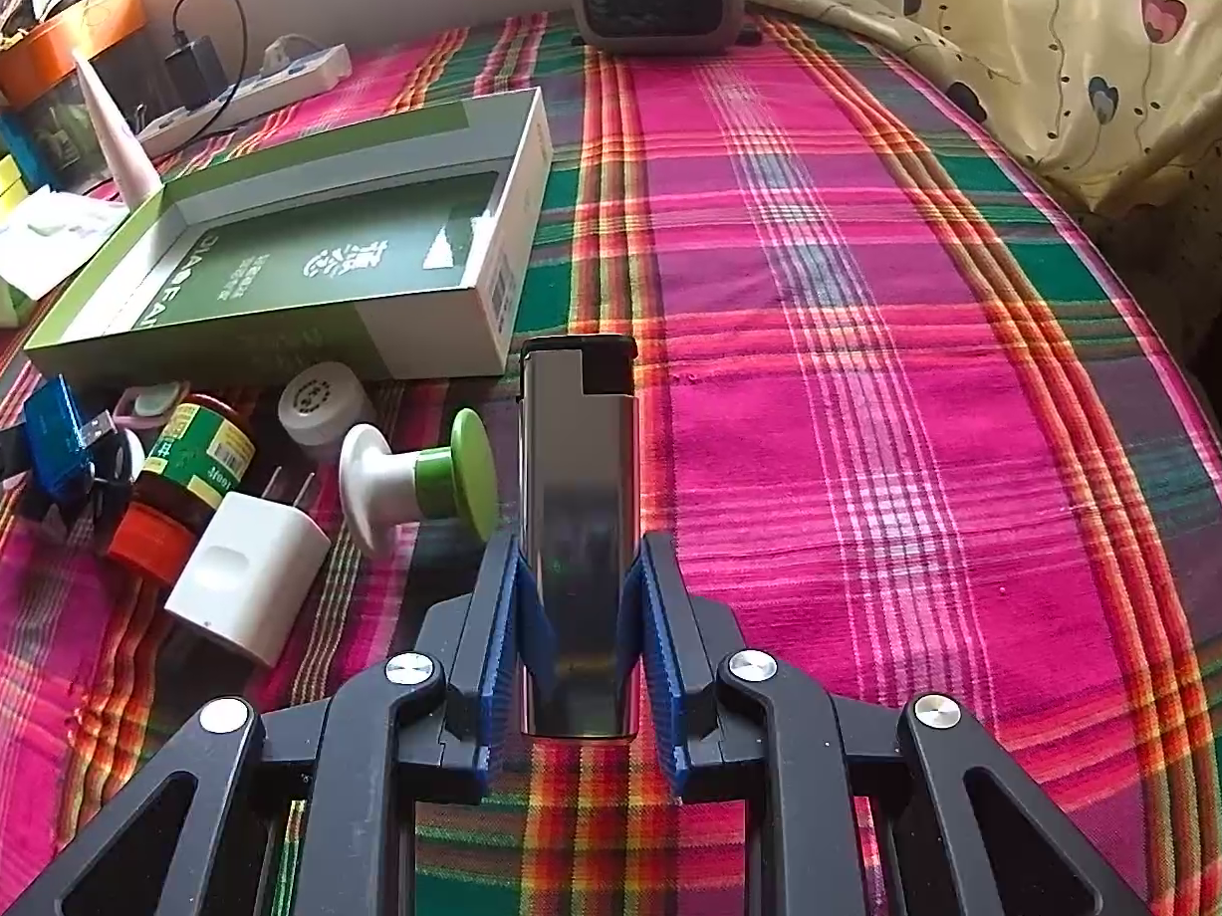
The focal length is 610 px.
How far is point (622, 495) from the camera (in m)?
0.108
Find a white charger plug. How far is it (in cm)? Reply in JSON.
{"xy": [248, 585], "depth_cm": 13.0}
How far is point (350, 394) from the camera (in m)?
0.170
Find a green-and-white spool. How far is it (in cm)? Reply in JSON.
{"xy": [427, 486], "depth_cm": 13.6}
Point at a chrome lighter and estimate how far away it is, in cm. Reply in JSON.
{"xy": [579, 516], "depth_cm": 10.7}
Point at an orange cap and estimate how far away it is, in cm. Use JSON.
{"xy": [152, 544], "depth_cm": 13.6}
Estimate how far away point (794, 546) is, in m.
0.135
